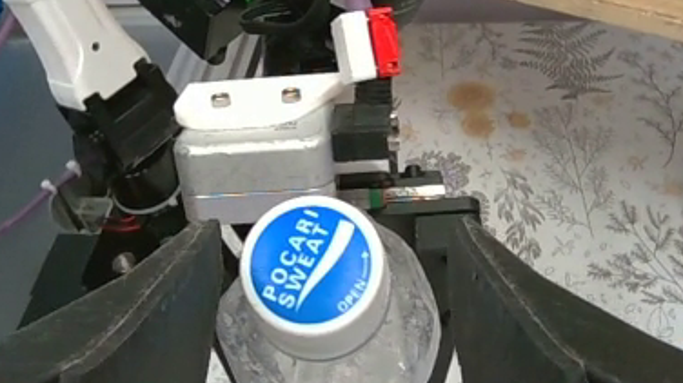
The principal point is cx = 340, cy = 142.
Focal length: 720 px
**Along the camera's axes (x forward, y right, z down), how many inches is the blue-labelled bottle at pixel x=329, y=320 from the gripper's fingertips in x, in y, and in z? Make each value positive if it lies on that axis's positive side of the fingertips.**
(-0.7, 0.0, 0.5)

